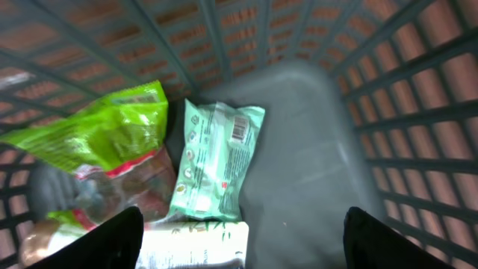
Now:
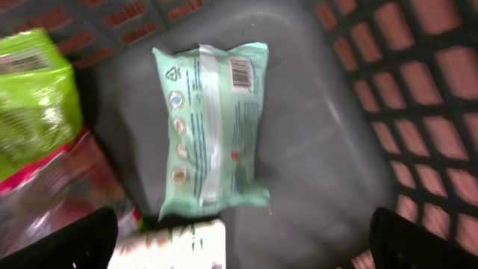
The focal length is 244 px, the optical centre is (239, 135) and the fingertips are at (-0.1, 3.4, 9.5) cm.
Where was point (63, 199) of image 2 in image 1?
[147, 187]
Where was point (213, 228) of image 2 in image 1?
[238, 226]
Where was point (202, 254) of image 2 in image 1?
[228, 244]
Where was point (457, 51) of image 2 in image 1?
[423, 127]
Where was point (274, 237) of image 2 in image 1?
[283, 242]
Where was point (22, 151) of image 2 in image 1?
[126, 151]
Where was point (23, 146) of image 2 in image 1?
[127, 148]
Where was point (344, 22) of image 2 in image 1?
[354, 93]
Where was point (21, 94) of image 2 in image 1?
[135, 116]
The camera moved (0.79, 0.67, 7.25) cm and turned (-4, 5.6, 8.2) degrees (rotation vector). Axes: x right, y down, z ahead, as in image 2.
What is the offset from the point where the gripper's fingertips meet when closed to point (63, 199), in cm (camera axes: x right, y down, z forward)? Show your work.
Match in image 1: (147, 187)
Lens distortion: small
Without the rotation = (147, 187) rotated by (4, -5.6, -8.2) degrees = (128, 186)
Shift in x = 128 - 63 = 65 px
Pixels from centre = 128 - 239 = -111 px
Depth = (focal length * move right - pixels from centre * move ahead) / shift = (244 * 0.79 - (-111) * 7.25) / 65 = (192.76 - (-804.75)) / 65 = 997.51 / 65 = 15.3 cm
Right of the camera: about -11.2 cm
Down from the camera: about 4.1 cm
From the fingertips = (right, down, depth) - fingertips = (-11.2, 4.1, 15.3) - (-0.1, 3.4, 9.5) = (-11.1, 0.7, 5.8) cm
Is that point where the fingertips would close? no
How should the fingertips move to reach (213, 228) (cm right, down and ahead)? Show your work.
Match in image 1: (238, 226)
Lens distortion: small
Without the rotation = (238, 226) rotated by (4, -5.6, -8.2) degrees = (226, 208)
Shift in y = 208 - 228 = -20 px
Pixels from centre = 208 - 135 = 73 px
Depth = (focal length * move down - pixels from centre * move ahead) / shift = (244 * 0.67 - 73 * 7.25) / (-20) = (163.48 - 529.25) / (-20) = -365.77 / (-20) = 18.3 cm
Right of the camera = (x - centre x) * depth / focal length = (213 - 239) * 18.3 / 244 = -1.9 cm
Down from the camera = (y - centre y) * depth / focal length = (228 - 135) * 18.3 / 244 = 7.0 cm
From the fingertips = (right, down, depth) - fingertips = (-1.9, 7.0, 18.3) - (-0.1, 3.4, 9.5) = (-1.8, 3.6, 8.8) cm
Is that point where the fingertips would close? no
